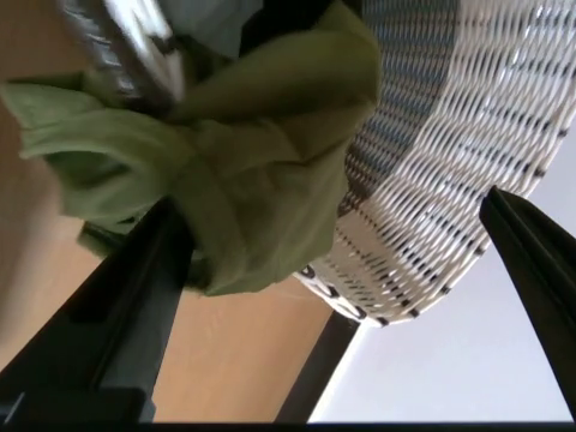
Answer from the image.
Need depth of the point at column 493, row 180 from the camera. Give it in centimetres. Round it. 35
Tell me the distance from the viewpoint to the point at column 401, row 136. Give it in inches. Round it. 17
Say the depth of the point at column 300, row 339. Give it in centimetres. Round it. 90
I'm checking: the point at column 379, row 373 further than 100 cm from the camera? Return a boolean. false
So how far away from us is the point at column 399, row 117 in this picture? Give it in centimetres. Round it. 43
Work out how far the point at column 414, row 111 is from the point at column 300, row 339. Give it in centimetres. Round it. 64
